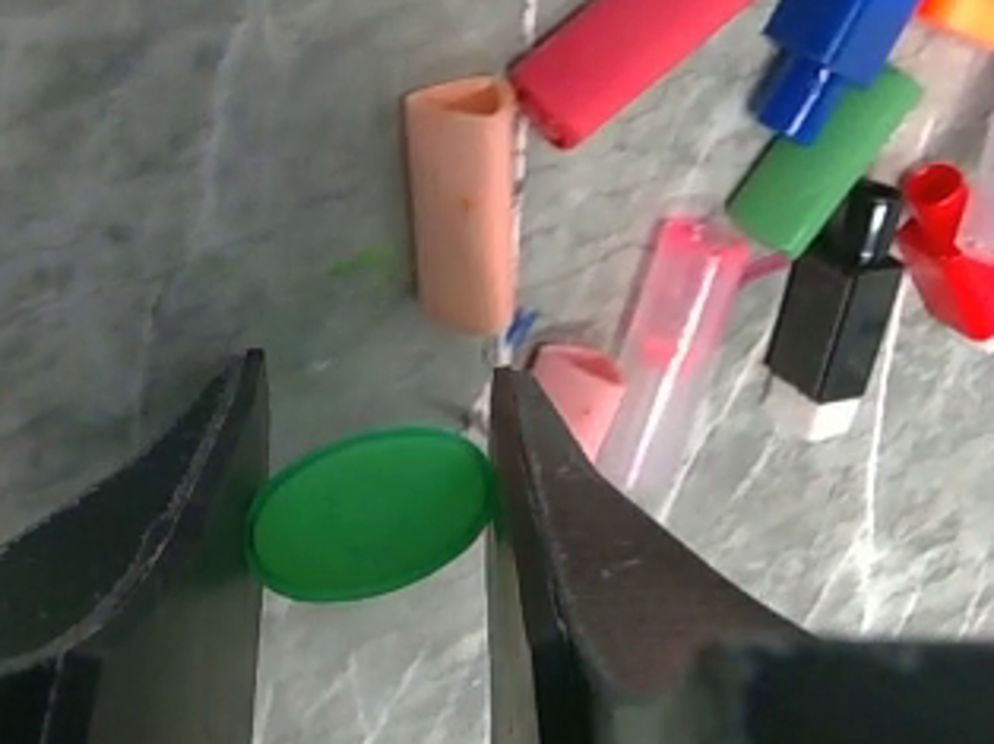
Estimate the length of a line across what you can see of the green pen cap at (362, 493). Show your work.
Physical size ≈ 1.8 cm
Edge pixels: (344, 438), (395, 591)
Size in pixels = √((395 − 344)² + (591 − 438)²) = 161 px
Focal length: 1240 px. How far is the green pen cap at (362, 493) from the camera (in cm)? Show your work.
Depth = focal length × physical size ÷ size in pixels = 1240 × 1.8 ÷ 161 = 13.9 cm
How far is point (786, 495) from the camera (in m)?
0.22
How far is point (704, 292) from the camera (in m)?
0.17
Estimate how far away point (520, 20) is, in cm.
15.0
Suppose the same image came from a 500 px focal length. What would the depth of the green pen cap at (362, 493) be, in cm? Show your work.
Depth = focal length × physical size ÷ size in pixels = 500 × 1.8 ÷ 161 = 5.6 cm
